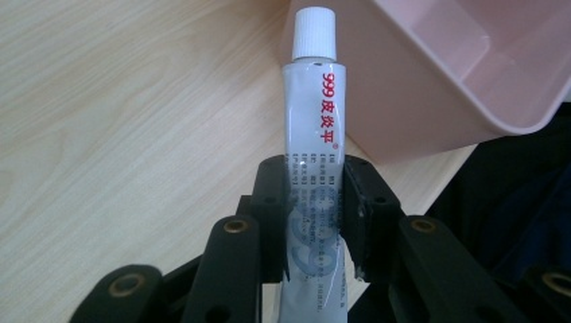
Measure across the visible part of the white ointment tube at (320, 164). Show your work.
Real span ~ 1.8 cm
Edge pixels: (287, 164), (342, 164)
Span in pixels = 342 - 287 = 55 px
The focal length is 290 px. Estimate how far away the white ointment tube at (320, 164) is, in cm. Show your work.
Distance from the camera = focal length * real span / span in pixels = 290 * 1.8 / 55 = 9.5 cm
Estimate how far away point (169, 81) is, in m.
0.236
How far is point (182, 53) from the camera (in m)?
0.242
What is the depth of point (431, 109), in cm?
16.2
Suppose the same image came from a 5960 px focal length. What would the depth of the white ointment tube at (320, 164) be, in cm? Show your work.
Distance from the camera = focal length * real span / span in pixels = 5960 * 1.8 / 55 = 195.1 cm
